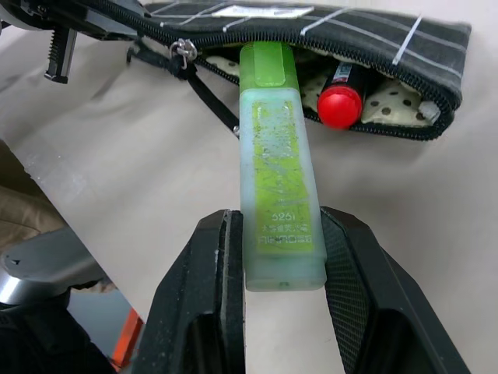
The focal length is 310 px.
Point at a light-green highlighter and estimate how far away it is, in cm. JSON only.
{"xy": [275, 157], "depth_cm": 10.2}
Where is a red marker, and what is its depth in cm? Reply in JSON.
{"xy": [339, 105], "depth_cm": 12.6}
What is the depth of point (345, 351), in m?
0.071
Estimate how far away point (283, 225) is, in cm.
8.9
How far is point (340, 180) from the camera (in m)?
0.180
